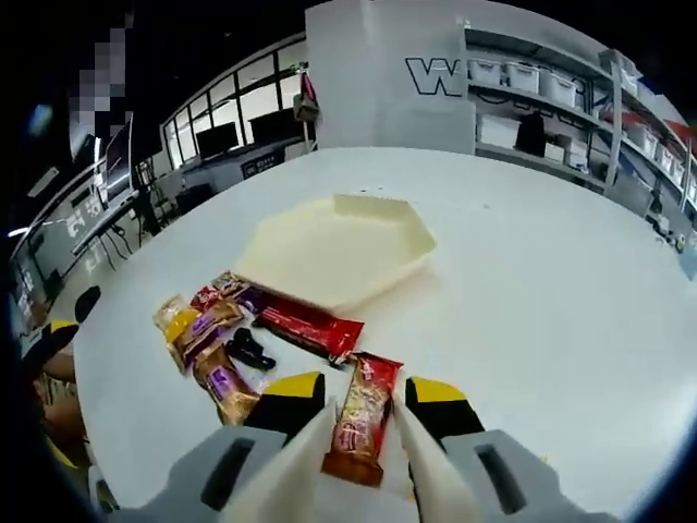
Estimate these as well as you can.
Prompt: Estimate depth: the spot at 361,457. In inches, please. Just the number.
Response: 3.7

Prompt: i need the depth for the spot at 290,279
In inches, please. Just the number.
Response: 8.9

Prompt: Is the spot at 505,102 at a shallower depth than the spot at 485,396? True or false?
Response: False.

